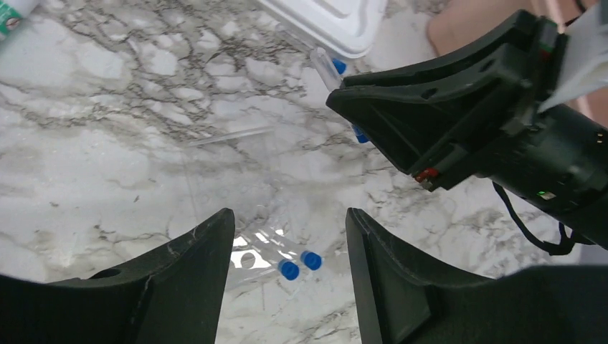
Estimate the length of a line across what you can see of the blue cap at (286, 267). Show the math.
Actual span ≈ 1.7 cm
Edge pixels: (280, 261), (297, 277)
Apparent span = √((297 - 280)² + (277 - 261)²) = 23 px
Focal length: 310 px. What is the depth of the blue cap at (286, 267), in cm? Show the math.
Depth = focal length · actual span / apparent span = 310 · 1.7 / 23 = 22.9 cm
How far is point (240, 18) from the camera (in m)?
0.286
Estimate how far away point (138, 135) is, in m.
0.256
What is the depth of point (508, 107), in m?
0.146
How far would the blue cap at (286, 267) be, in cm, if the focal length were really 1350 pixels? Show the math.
Depth = focal length · actual span / apparent span = 1350 · 1.7 / 23 = 99.8 cm
